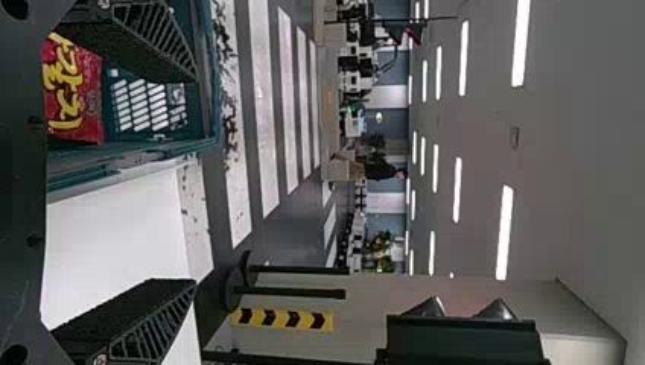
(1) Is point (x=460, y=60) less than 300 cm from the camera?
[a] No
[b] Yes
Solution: a
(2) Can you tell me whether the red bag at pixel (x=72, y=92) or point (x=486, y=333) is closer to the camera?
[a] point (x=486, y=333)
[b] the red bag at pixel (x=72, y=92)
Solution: b
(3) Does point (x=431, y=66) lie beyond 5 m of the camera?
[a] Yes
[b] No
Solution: a
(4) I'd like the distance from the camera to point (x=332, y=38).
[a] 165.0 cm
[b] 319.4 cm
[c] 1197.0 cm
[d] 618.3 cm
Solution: d
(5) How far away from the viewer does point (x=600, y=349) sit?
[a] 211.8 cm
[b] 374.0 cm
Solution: a
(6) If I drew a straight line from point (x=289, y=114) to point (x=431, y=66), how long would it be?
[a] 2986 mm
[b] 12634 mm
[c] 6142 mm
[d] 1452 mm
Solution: c
